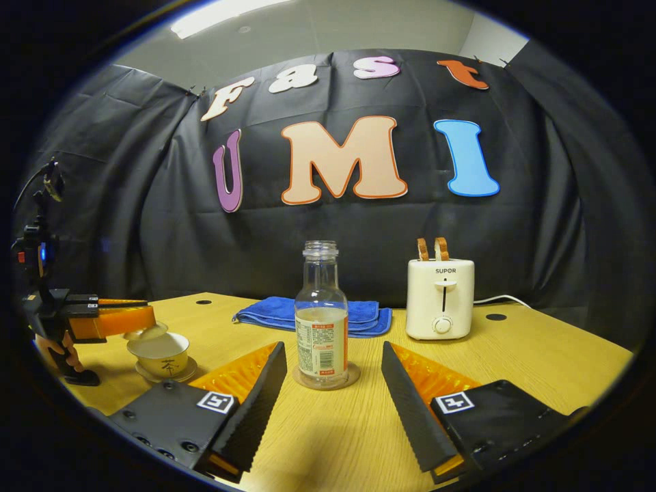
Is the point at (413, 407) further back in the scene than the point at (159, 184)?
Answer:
no
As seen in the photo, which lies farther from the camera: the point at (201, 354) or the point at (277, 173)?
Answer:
Ranking the point at (201, 354) and the point at (277, 173) by depth, the farther comes out as the point at (277, 173).
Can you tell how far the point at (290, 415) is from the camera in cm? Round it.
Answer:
Relative to the camera, the point at (290, 415) sits at a depth of 16 centimeters.
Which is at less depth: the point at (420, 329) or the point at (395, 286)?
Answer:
Between the point at (420, 329) and the point at (395, 286), the one closer to the camera is the point at (420, 329).
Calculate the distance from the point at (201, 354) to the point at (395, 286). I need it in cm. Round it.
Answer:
The 3D distance between the point at (201, 354) and the point at (395, 286) comes to 51 centimeters.
